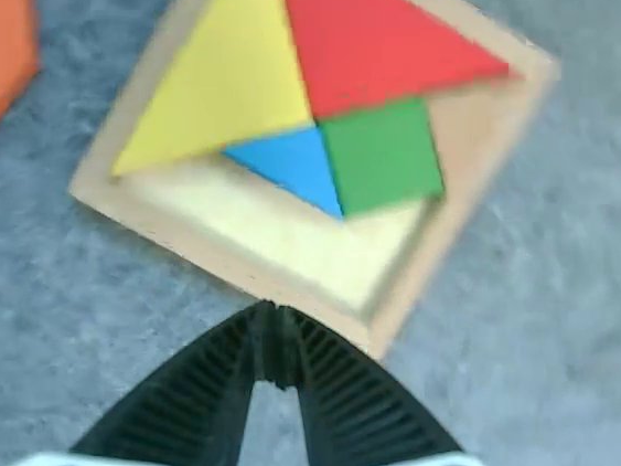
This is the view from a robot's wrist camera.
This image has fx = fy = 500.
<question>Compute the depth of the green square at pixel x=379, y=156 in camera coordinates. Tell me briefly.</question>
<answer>Close to 165 mm.</answer>
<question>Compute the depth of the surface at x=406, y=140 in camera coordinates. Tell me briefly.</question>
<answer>Close to 165 mm.</answer>
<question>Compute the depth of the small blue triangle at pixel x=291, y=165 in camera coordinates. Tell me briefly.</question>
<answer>Close to 163 mm.</answer>
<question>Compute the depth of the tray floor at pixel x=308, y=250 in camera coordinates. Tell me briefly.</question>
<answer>Close to 175 mm.</answer>
